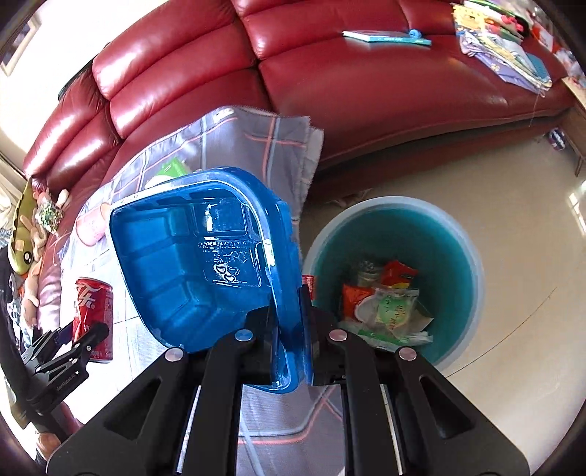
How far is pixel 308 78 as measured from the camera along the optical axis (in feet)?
1.607

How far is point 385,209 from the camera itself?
0.922 feet

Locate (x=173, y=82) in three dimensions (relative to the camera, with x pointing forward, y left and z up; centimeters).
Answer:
(66.1, 46.9, 62.0)

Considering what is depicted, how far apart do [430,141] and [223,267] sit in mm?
597

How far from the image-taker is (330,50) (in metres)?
0.548

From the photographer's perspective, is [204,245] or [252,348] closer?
[252,348]

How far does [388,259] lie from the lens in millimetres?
391

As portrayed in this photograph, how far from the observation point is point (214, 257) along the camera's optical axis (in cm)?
17.8

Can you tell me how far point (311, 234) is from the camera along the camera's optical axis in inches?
29.66

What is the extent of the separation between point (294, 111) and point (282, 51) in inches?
19.70

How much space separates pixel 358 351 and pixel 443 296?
1.093ft

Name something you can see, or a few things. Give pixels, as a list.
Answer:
- thin teal book [386,37]

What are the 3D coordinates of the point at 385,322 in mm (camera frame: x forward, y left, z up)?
(284, -137, -123)

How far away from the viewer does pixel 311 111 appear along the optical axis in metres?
0.429

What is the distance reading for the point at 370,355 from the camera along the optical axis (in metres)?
0.065

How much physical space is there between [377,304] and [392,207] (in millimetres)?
144

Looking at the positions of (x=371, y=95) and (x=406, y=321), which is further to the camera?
(x=371, y=95)

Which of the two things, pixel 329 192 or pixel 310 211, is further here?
pixel 310 211
